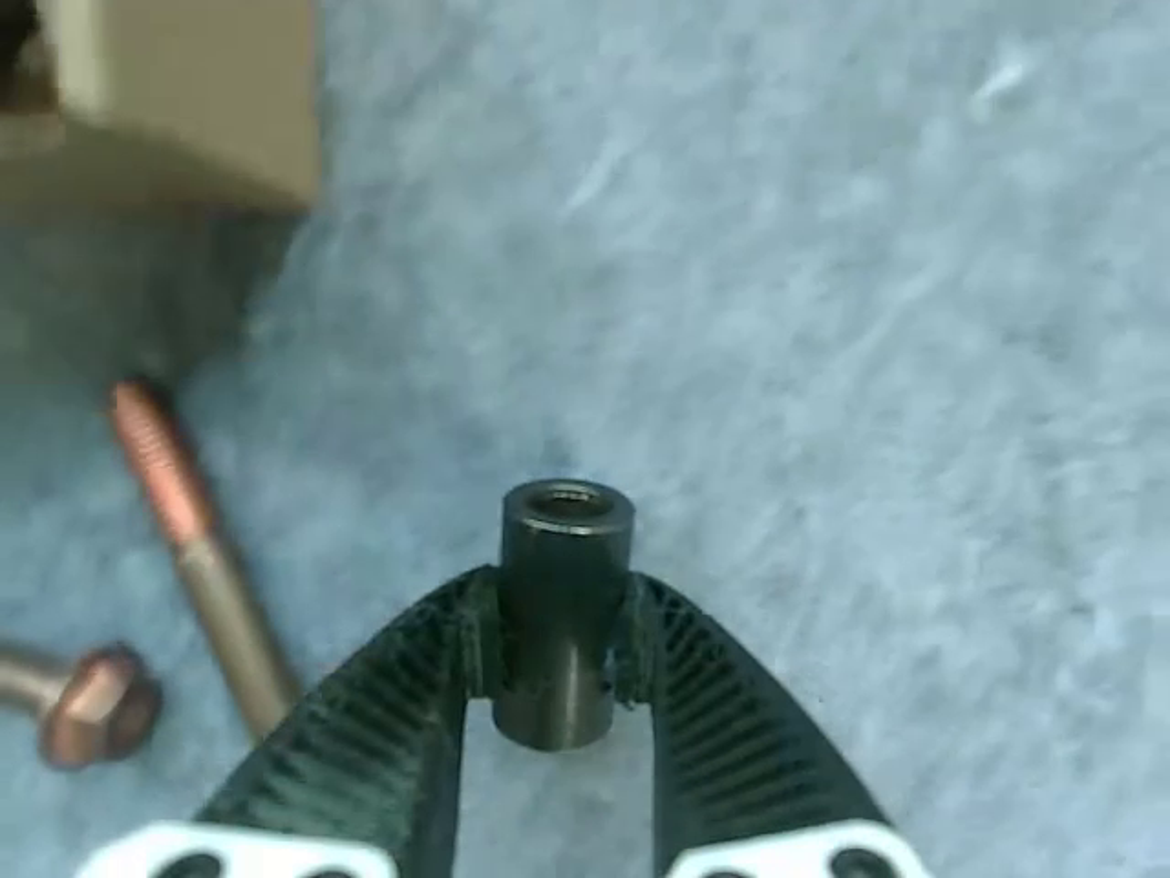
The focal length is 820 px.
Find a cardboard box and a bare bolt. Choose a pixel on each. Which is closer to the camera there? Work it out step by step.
Cardboard box: at (152, 101), depth: about 8.9 cm
Bare bolt: at (95, 705), depth: about 13.2 cm
Comparison: 8.9 < 13.2
Answer: cardboard box
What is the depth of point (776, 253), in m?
0.124
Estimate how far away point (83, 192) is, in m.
0.116
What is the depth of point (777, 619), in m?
0.130
